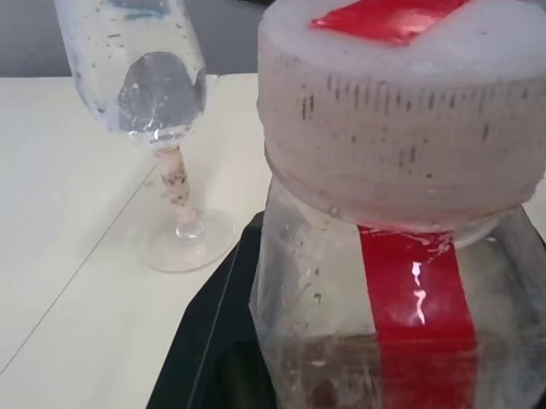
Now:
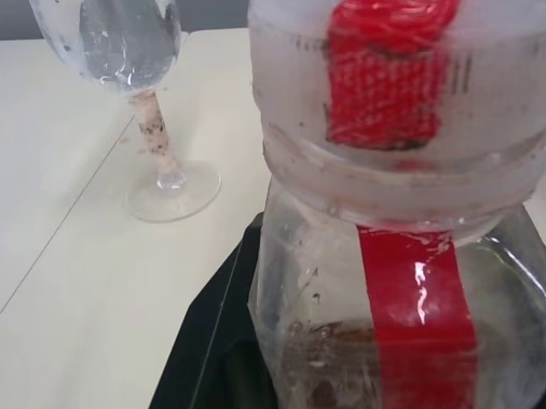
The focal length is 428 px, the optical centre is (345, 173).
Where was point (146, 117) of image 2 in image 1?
[169, 169]
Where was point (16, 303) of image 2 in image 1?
[29, 351]
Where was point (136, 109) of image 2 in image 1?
[160, 162]
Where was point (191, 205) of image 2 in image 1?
[207, 256]
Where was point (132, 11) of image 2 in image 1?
[162, 74]
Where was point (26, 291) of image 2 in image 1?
[40, 339]
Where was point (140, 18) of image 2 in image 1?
[170, 80]
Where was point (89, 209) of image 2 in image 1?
[107, 255]
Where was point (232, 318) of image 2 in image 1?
on the gripper
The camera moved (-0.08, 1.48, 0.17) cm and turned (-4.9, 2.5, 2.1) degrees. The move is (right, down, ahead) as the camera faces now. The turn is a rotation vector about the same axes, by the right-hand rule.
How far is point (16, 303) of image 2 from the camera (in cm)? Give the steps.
Match in image 1: (29, 351)
Lens distortion: too large to triangulate
Depth by eye ≈ 24.4 cm
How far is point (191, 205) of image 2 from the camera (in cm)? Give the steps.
Match in image 1: (207, 256)
Lens distortion: small
Corrected for the turn = (207, 256) rotated by (4.9, -2.5, -2.1) degrees = (191, 225)
Parallax in y = 225 - 205 = 20 px
Pixels from centre = 225 - 173 = 52 px
Depth = (focal length · move down - pixels from centre · move ahead) / parallax = (428 · 1.48 - 52 · 0.17) / 20 = (633.44 - 8.84) / 20 = 624.6 / 20 = 31.2 cm
